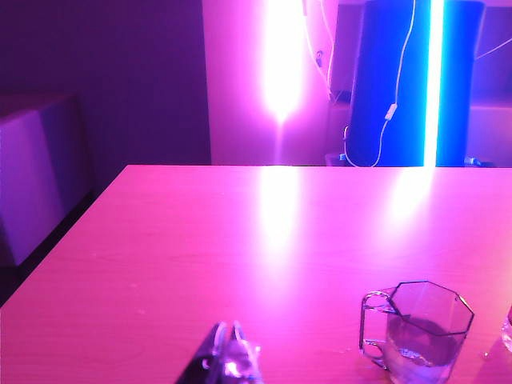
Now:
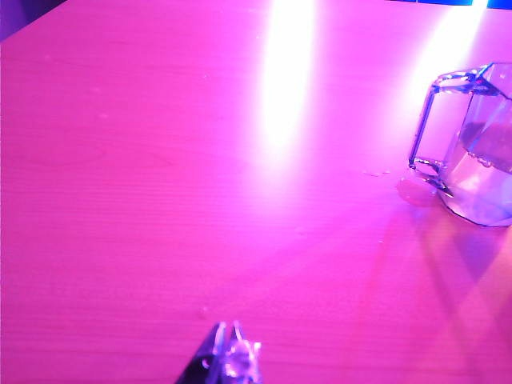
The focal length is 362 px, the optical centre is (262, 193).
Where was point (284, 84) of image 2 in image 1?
[272, 265]
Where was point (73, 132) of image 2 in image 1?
[119, 329]
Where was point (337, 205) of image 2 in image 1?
out of view
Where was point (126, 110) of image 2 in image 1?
[156, 303]
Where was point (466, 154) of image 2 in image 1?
[392, 347]
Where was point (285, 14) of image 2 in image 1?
[272, 191]
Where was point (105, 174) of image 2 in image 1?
[145, 368]
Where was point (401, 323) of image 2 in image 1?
out of view
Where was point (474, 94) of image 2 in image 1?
[388, 310]
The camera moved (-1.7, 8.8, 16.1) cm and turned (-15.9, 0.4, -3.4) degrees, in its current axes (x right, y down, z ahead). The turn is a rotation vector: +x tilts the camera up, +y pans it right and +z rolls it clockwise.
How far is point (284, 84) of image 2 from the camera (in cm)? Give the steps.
In image 1: (272, 265)
Lens distortion: small
With the camera's turn undone = (272, 265) rotated by (15.9, -0.4, 3.4) degrees = (268, 164)
Disparity in y = 164 − 84 = 80 px
Pixels from centre = 164 − 193 = -29 px
Depth = (focal length × move down − pixels from centre × move ahead) / disparity = (362 × 8.8 − (-29) × 16.1) / 80 = (3185.6 − (-466.9)) / 80 = 3652.5 / 80 = 45.7 cm
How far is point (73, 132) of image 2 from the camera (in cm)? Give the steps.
In image 1: (119, 329)
Lens distortion: small
With the camera's turn undone = (119, 329) rotated by (15.9, -0.4, 3.4) degrees = (120, 215)
Disparity in y = 215 − 132 = 83 px
Pixels from centre = 215 − 193 = 22 px
Depth = (focal length × move down − pixels from centre × move ahead) / disparity = (362 × 8.8 − 22 × 16.1) / 83 = (3185.6 − 354.2) / 83 = 2831.4 / 83 = 34.1 cm
